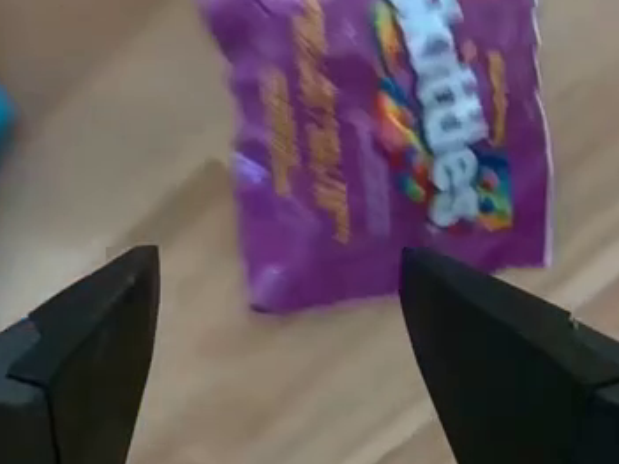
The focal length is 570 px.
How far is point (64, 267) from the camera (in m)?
0.144
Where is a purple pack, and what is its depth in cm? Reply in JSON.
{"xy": [392, 196], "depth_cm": 13.8}
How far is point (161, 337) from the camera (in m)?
0.149
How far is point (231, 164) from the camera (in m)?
0.140
